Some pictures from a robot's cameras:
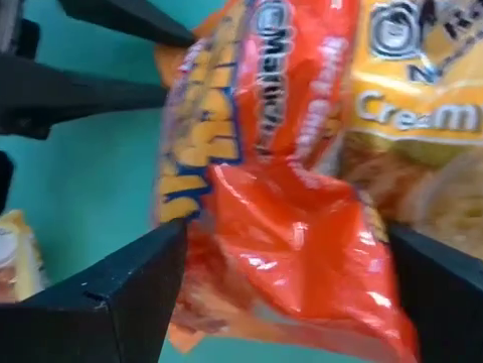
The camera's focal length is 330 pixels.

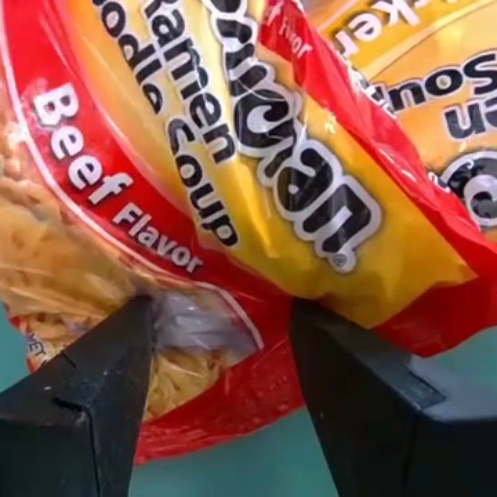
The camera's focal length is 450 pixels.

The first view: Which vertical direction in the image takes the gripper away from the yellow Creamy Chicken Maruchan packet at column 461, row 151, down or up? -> Down
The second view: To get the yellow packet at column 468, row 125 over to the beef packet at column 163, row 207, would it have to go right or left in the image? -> Left
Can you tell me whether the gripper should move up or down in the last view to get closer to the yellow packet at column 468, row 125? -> Up
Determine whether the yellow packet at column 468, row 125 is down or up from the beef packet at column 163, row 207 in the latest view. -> Up
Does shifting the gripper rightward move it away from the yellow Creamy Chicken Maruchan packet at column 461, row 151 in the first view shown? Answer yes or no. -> No
